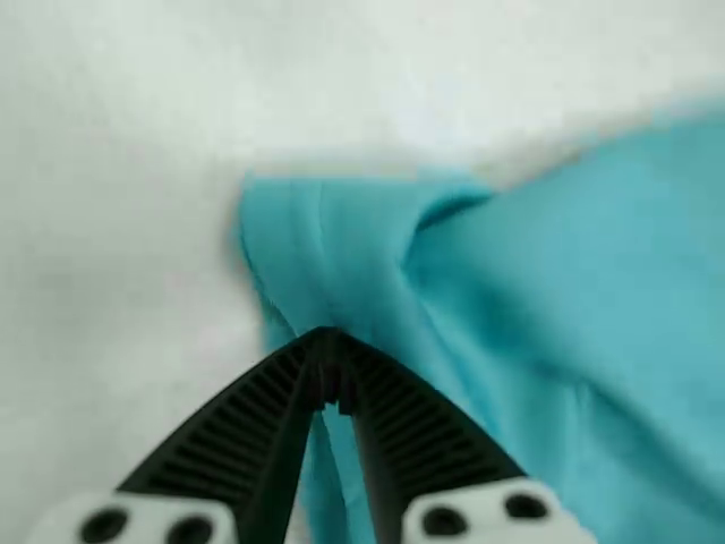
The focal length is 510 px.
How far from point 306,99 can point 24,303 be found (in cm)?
9.5

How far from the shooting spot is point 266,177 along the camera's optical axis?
0.429 ft

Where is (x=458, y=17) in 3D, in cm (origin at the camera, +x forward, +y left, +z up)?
(11.9, -2.2, 5.9)

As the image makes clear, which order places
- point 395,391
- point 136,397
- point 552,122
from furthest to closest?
1. point 136,397
2. point 552,122
3. point 395,391

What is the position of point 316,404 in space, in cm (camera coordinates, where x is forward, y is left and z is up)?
(11.7, 1.1, -3.0)

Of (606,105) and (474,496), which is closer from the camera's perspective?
(474,496)

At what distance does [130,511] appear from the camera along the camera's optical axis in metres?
0.072

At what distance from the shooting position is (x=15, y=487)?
163 mm

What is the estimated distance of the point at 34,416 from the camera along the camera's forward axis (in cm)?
15.3

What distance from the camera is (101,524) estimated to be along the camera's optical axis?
7.3 cm

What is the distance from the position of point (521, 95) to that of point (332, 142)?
0.047 meters

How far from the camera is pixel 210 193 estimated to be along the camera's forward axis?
131mm

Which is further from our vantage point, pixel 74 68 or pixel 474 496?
pixel 74 68

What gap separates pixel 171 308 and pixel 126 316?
0.042 feet

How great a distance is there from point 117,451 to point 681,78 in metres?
0.186

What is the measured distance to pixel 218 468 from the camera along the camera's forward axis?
8.7 centimetres

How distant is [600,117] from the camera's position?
12.6cm

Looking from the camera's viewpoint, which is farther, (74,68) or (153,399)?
(153,399)

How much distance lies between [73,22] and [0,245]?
0.061 m

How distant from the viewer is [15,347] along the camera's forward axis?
14.6 cm

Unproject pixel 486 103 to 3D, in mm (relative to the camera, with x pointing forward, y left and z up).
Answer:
(125, -30, 41)

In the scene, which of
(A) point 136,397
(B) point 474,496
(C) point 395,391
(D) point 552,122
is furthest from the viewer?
(A) point 136,397

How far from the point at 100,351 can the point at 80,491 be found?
0.172 feet
